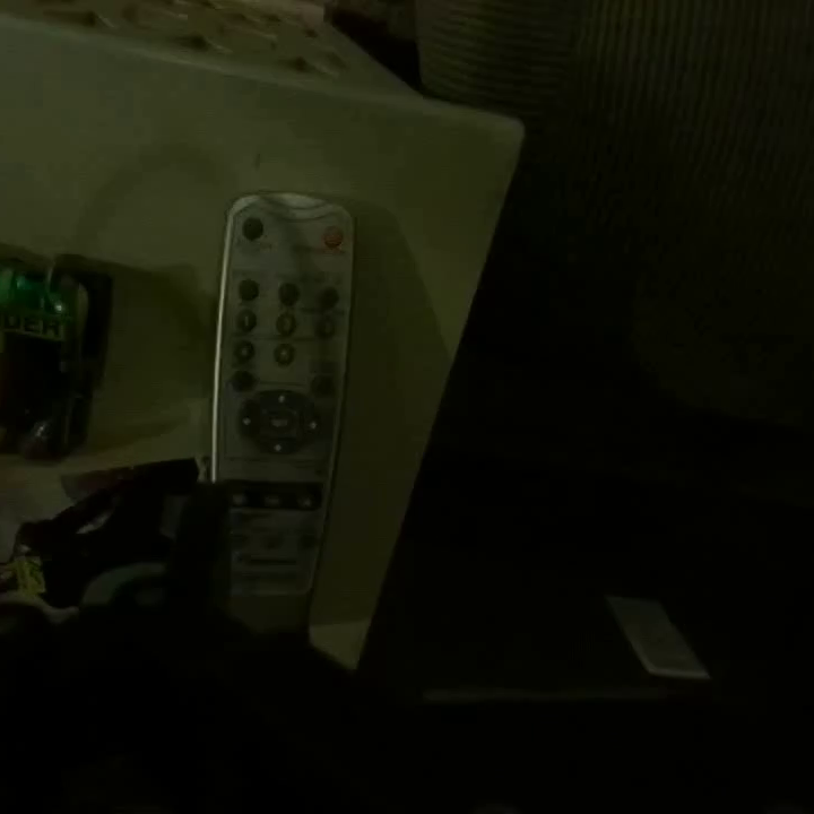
Horizontal direction for moving the green toy car @ 11,318 to the grey remote control @ 283,331? (left/right)
Right.
if the fingers only open to 10 cm, is the grey remote control @ 283,331 too wide for them? Yes or no?
No.
